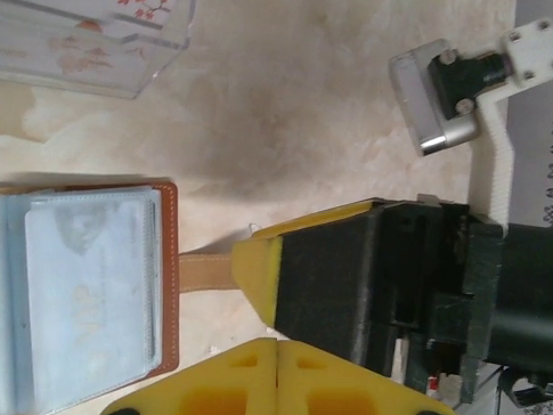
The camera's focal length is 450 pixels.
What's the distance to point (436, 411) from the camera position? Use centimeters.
6.4 centimeters
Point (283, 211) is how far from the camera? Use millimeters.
304 millimeters
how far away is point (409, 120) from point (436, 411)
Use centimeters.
12.2 centimeters
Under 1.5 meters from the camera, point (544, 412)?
Yes
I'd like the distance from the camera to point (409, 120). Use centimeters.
16.6 centimeters
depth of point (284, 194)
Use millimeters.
303 millimeters
